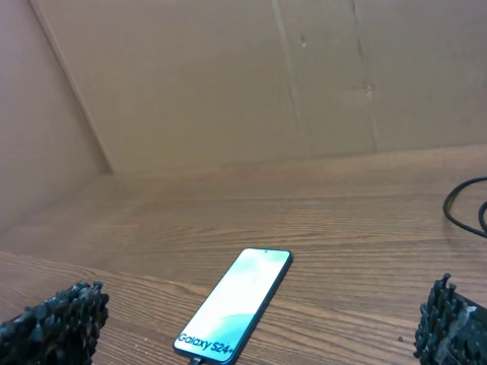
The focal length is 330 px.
To point right at the phone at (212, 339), I need to shift 5 cm to the left and 21 cm down.
Along where the gripper points, the separation between its tips and the phone is 16 cm.
